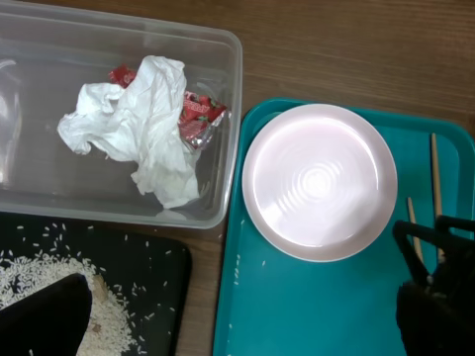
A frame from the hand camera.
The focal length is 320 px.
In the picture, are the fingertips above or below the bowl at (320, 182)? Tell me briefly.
The fingertips appear below the bowl at (320, 182) in the picture.
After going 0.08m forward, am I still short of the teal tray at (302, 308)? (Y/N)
Y.
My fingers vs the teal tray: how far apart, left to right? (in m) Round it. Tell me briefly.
Just about 0.07m right.
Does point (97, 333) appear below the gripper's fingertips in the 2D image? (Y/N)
Y.
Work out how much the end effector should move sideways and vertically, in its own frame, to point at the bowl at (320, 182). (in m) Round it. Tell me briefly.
Move 0.09m right and 0.11m down.
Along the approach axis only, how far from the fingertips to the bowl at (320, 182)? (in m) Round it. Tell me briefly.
Estimated 0.28m.
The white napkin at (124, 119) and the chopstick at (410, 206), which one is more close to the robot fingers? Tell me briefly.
Nearer: the white napkin
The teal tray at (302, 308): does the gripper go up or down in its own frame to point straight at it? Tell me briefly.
Shift down.
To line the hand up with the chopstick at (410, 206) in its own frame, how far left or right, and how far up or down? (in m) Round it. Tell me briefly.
It's 0.21m right and 0.14m down in the gripper's frame.
